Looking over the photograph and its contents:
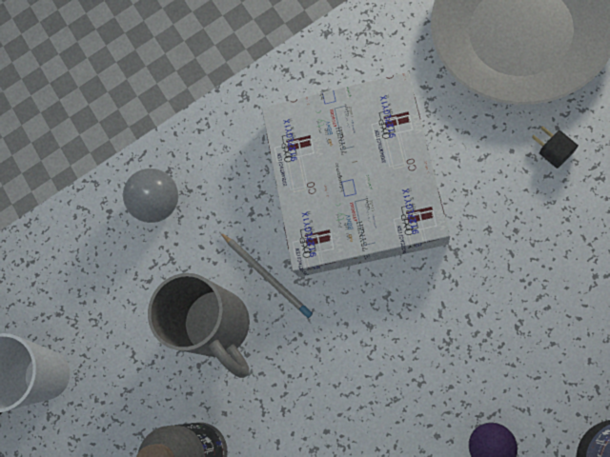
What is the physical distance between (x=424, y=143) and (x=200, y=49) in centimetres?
106.2

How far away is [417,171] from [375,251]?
0.09 metres

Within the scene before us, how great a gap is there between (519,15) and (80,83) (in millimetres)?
1197

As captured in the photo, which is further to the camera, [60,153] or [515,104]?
[60,153]

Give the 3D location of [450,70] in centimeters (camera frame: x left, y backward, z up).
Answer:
(-14.7, -72.1, 16.0)

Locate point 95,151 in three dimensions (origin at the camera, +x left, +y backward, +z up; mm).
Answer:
(477, -1621, 175)

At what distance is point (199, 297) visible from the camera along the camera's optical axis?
729 millimetres

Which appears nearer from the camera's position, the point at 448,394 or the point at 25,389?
the point at 448,394

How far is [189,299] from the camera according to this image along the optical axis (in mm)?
711

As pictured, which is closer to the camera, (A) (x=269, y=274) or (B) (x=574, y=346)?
(B) (x=574, y=346)

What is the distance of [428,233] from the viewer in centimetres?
67.3

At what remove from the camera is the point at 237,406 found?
70.2 cm

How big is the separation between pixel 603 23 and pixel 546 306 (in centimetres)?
29.1

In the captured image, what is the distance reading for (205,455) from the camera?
2.044 feet

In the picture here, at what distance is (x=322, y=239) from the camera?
68.8 cm

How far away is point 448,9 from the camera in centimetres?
74.6

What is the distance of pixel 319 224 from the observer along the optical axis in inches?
27.26
